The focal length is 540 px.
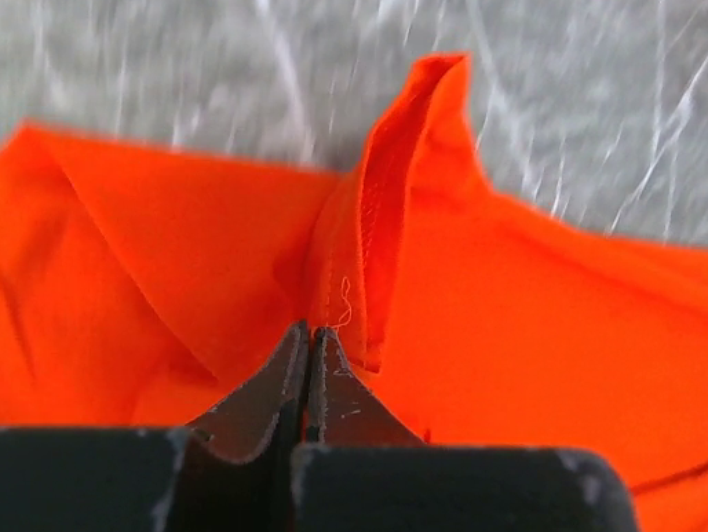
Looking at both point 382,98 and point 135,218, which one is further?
point 382,98

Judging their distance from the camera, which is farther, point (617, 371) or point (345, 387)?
point (617, 371)

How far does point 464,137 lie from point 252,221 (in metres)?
0.12

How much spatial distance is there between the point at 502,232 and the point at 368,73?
11.3 centimetres

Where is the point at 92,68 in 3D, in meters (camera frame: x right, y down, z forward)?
(-0.099, -0.075, 0.201)

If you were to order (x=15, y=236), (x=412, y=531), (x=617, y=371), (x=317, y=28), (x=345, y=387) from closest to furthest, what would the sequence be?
(x=412, y=531), (x=345, y=387), (x=15, y=236), (x=317, y=28), (x=617, y=371)

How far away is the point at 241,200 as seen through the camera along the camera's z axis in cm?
23.2

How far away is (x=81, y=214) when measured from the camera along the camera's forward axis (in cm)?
20.9

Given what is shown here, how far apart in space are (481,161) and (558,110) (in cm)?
6.2

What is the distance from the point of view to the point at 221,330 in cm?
23.5

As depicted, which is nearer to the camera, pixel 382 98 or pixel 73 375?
pixel 73 375

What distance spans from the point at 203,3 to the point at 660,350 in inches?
13.80

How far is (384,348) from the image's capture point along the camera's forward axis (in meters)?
0.27

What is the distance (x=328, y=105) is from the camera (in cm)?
24.4

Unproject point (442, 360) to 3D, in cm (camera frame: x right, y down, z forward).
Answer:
(4.8, 5.2, 29.5)

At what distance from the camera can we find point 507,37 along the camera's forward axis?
28.6cm

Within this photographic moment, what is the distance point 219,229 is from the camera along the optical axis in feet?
0.76

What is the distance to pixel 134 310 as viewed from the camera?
0.728ft

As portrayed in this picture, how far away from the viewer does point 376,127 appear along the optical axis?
0.822 feet

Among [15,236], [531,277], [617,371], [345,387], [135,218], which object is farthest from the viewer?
[617,371]

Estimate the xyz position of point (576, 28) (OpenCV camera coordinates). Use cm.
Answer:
(12.5, -13.3, 30.7)

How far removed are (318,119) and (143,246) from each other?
3.71 inches

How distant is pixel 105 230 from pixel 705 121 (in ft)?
1.23
